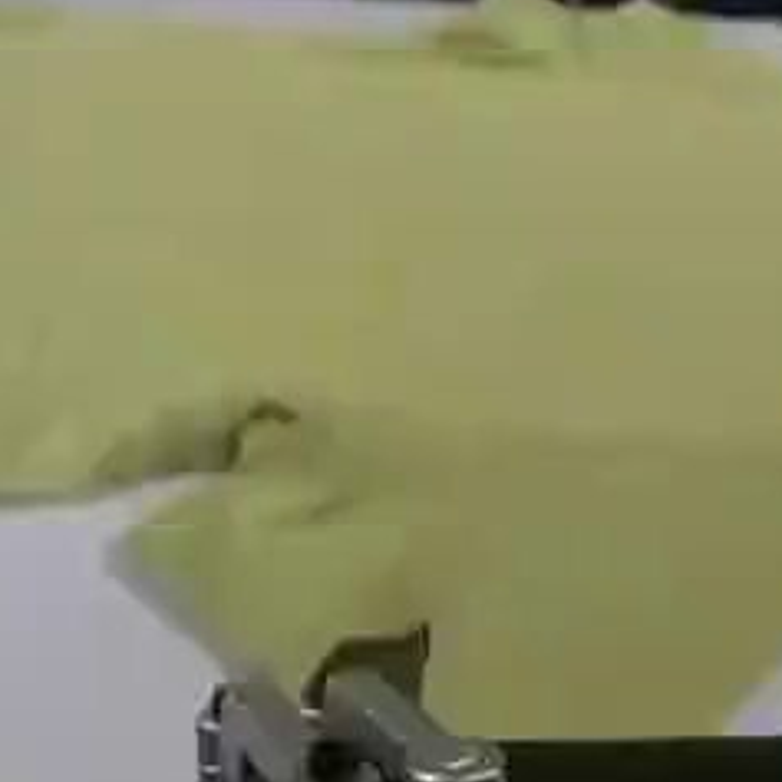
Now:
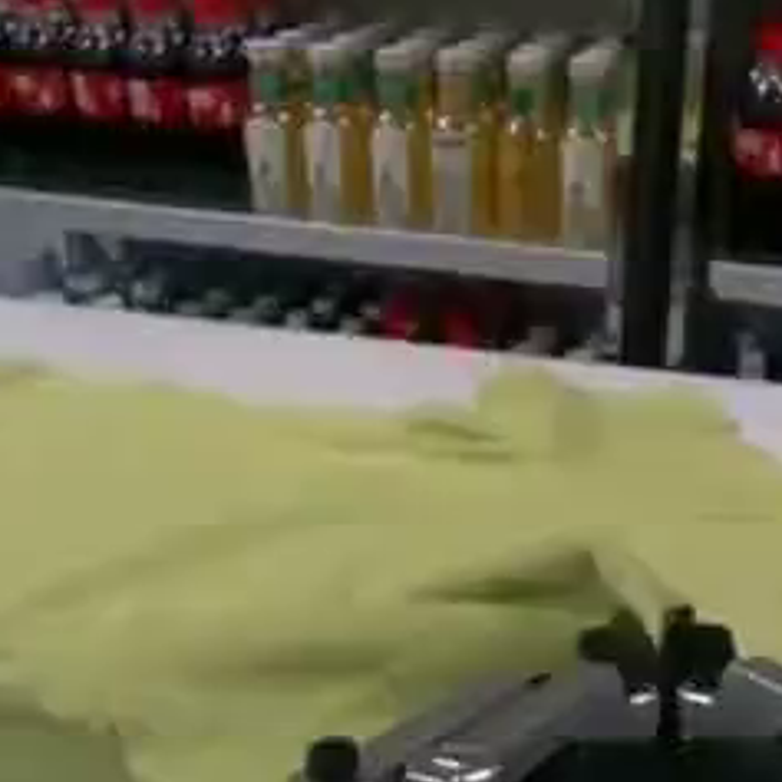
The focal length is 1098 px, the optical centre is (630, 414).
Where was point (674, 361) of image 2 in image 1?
hidden
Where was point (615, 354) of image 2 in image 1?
hidden
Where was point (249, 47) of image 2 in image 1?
out of view
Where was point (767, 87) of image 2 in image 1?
out of view
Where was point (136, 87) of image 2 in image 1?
out of view
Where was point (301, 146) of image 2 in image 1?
out of view
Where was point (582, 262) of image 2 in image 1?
out of view
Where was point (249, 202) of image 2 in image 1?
out of view
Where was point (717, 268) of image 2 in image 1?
out of view
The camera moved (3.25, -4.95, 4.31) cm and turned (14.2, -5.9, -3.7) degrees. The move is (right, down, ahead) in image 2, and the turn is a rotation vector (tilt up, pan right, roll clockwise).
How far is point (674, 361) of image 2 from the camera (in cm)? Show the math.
In image 1: hidden, so can't triangulate
Depth ≈ 114.8 cm
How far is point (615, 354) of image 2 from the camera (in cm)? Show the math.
In image 1: hidden, so can't triangulate
Depth ≈ 112.8 cm
